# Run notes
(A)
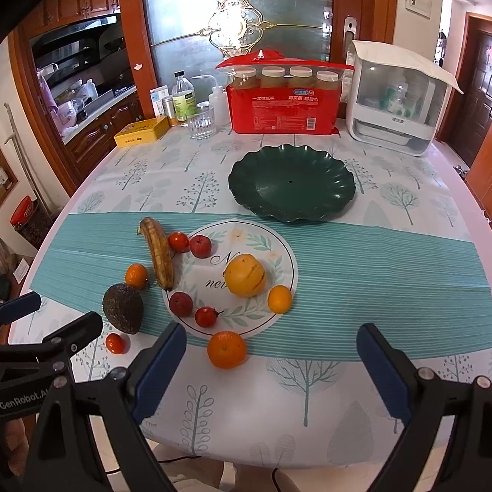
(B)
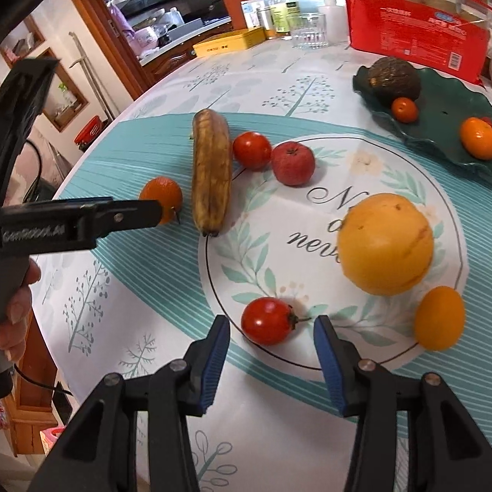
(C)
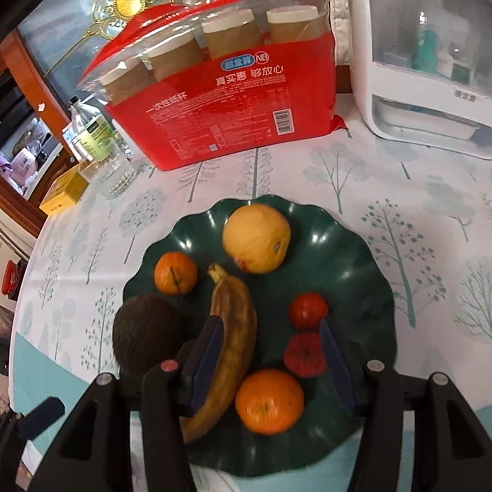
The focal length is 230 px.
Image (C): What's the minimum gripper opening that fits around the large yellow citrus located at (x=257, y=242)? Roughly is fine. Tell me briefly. Best guess: 54 mm.
